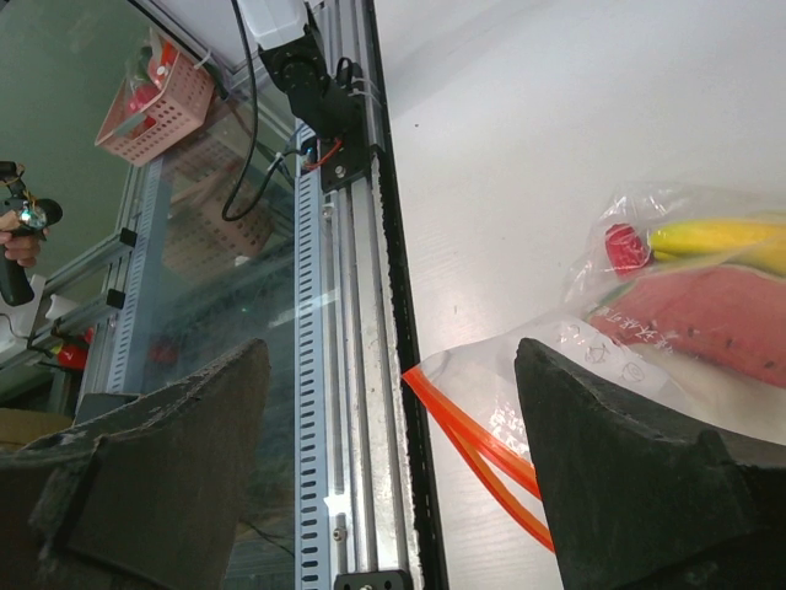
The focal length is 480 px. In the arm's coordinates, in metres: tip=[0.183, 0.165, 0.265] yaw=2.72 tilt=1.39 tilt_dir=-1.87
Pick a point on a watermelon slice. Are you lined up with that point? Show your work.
Watermelon slice: pixel (719, 314)
Going straight down, the gripper lands at: (588, 450)
Gap right in the picture ~ 0.097 m
Gap up in the picture ~ 0.061 m
Picture right, in the arm's axes = (cos(yaw), sin(yaw)) = (cos(2.72), sin(2.72)) = (-0.912, 0.409)
Picture up, in the arm's axes = (-sin(yaw), cos(yaw)) = (-0.409, -0.912)
Move = gap right * picture right + gap up * picture up = 0.097 * (-0.912, 0.409) + 0.061 * (-0.409, -0.912) = (-0.113, -0.016) m
Target = tip + move = (0.183, 0.165) + (-0.113, -0.016) = (0.070, 0.149) m
Length of the move = sqrt((-0.113)**2 + (-0.016)**2) = 0.114 m
Lined up (within 0.02 m)? 0.114 >= 0.02, so no
